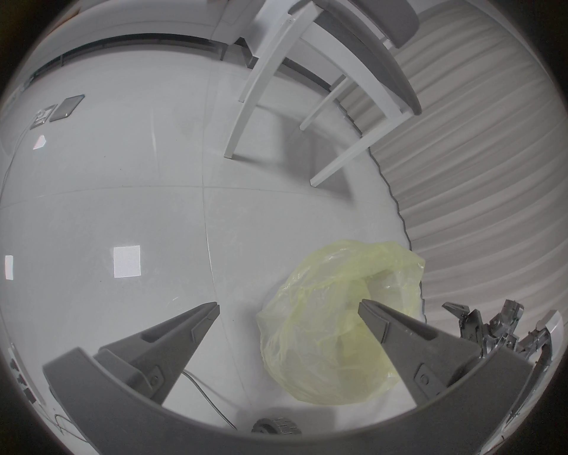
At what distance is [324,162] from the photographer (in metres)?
0.71

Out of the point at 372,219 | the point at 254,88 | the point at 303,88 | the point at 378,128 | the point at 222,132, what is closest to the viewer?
the point at 254,88

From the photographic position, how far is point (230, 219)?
14.32 inches

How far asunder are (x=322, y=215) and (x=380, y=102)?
400mm

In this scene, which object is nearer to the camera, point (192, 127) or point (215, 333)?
point (215, 333)

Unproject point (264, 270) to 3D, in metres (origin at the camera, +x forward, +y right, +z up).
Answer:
(0.368, -0.047, -0.102)

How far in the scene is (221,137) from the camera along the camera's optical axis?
0.42 meters

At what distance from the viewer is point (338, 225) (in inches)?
23.49

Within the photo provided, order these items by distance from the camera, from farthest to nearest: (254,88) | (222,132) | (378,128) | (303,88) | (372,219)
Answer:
1. (303,88)
2. (372,219)
3. (222,132)
4. (378,128)
5. (254,88)

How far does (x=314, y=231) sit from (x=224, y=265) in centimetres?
30.4

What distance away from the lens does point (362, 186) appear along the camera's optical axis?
89.1 cm

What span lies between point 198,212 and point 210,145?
219 millimetres

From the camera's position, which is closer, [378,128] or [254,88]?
[254,88]

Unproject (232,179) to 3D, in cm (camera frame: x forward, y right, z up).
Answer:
(40.1, -14.0, 13.6)

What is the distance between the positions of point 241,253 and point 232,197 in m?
0.15

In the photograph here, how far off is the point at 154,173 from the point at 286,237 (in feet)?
1.25

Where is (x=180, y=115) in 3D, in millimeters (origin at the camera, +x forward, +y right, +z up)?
(363, -333, 365)

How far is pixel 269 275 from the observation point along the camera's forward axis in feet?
1.22

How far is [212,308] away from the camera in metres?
0.08

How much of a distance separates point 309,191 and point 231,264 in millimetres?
389

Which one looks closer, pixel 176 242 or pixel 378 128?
pixel 176 242

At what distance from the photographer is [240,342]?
0.28 metres

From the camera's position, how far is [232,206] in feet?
1.24
